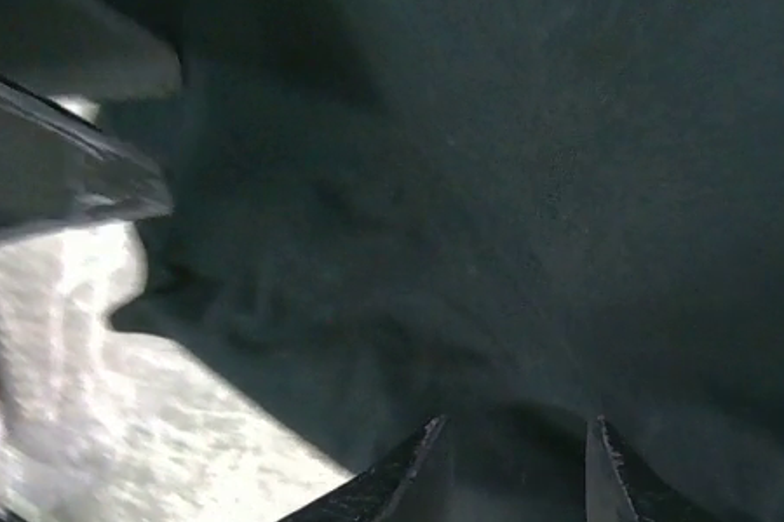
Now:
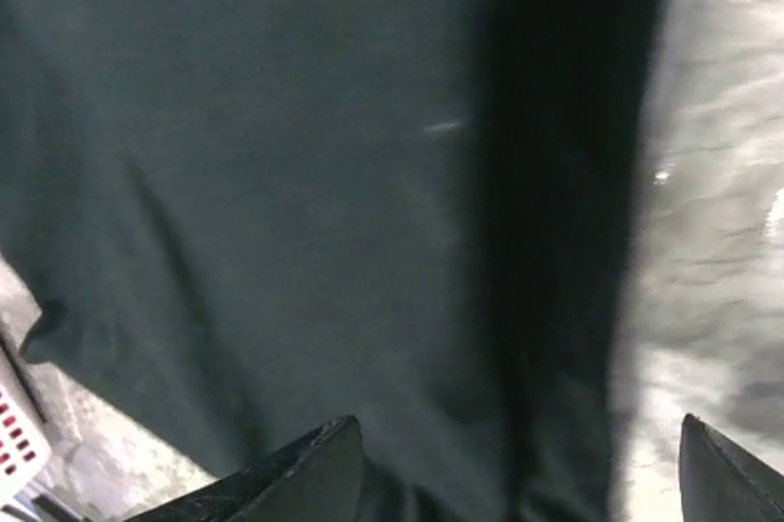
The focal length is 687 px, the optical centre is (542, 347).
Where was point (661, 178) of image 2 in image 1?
out of view
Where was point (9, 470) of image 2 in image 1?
out of view
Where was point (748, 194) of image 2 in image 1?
out of view
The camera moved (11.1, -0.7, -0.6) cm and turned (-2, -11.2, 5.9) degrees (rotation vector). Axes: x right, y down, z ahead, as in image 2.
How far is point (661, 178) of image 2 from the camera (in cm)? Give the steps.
Same point in image 1: out of view, so can't triangulate
Depth by eye ≈ 13.6 cm
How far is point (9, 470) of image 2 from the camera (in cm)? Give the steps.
Same point in image 1: out of view, so can't triangulate
Depth by eye ≈ 45.2 cm
